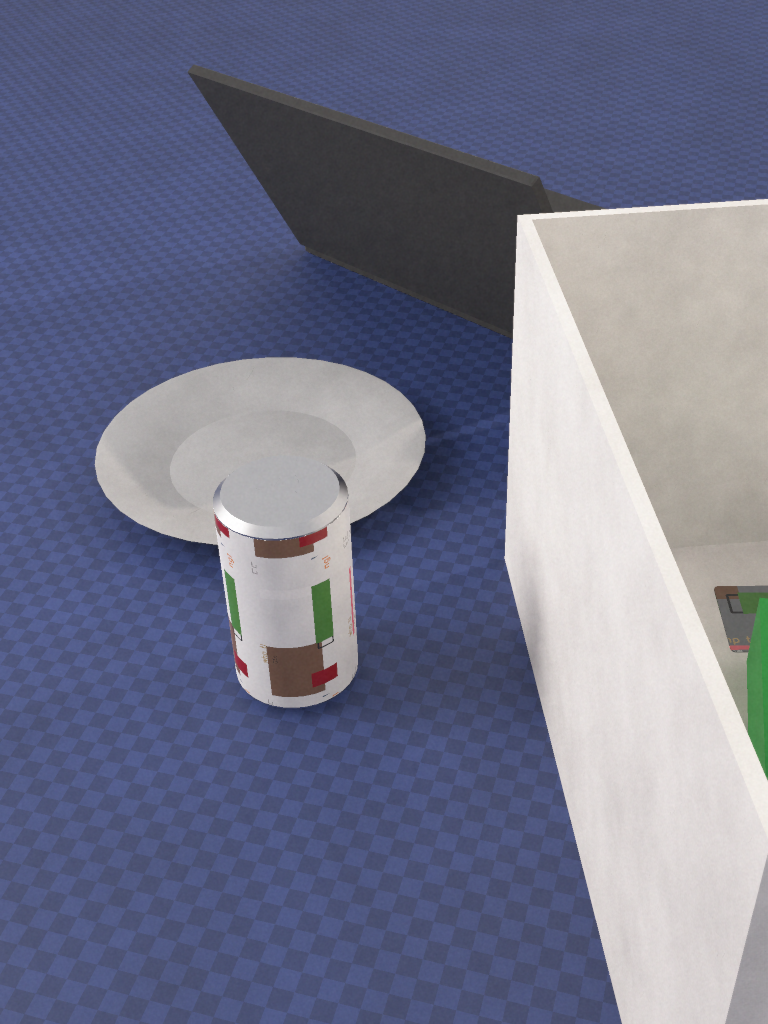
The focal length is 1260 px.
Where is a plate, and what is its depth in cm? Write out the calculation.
Location: (250, 421)
Opposite edges: (97, 473), (421, 420)
Size in the image = sqrt((421 - 97)^2 + (473 - 420)^2) = 328 px
Physical size ≈ 21.4 cm
Distance from the camera = focal length * physical size / size in the image = 1260 * 21.4 / 328 = 82.2 cm
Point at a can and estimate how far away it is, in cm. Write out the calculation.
Location: (288, 579)
Opposite edges: (278, 456), (293, 708)
Size in the image = sqrt((293 - 278)^2 + (708 - 456)^2) = 252 px
Physical size ≈ 13.2 cm
Distance from the camera = focal length * physical size / size in the image = 1260 * 13.2 / 252 = 66.0 cm
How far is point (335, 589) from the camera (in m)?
0.62
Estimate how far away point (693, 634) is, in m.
0.38
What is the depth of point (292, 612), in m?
0.61
